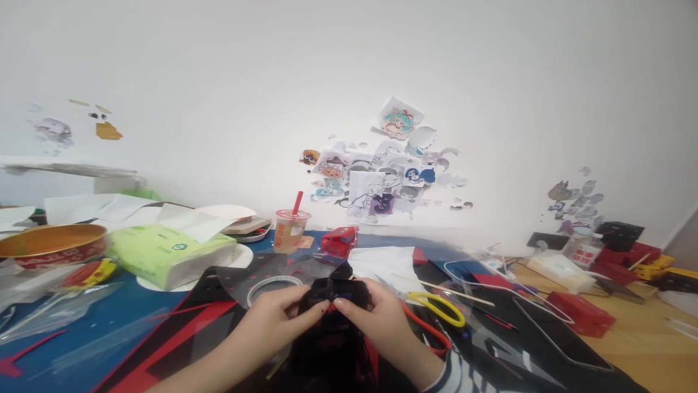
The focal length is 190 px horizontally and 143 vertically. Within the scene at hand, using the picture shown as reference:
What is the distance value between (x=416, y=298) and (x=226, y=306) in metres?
0.33

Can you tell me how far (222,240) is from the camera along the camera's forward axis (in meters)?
0.39

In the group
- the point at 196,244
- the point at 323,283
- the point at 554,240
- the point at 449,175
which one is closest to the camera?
the point at 323,283

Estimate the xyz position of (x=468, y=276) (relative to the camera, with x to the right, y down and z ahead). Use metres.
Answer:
(0.319, 0.282, 0.484)

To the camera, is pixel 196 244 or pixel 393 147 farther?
pixel 393 147

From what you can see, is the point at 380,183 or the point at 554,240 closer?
the point at 380,183

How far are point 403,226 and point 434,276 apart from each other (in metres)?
0.29

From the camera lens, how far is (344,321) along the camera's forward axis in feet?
0.79

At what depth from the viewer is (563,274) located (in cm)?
60.1

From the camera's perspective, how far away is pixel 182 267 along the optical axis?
1.113 feet

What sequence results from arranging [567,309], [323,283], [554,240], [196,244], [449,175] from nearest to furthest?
1. [323,283]
2. [196,244]
3. [567,309]
4. [449,175]
5. [554,240]

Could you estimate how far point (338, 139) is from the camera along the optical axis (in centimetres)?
60.1

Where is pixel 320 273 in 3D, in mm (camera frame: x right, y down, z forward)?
(-58, 217, 415)

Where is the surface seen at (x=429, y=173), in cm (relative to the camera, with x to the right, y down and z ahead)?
(28.1, -10.7, 62.9)

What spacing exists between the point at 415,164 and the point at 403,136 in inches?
5.06

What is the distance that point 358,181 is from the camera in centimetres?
63.8

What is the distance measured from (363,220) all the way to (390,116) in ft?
1.55

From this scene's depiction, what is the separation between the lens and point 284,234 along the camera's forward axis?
0.49 metres

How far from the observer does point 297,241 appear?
0.51m

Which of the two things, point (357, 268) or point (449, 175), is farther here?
point (449, 175)

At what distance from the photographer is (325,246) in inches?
20.59

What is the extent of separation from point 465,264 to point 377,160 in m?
0.51

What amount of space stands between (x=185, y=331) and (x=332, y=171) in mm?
524
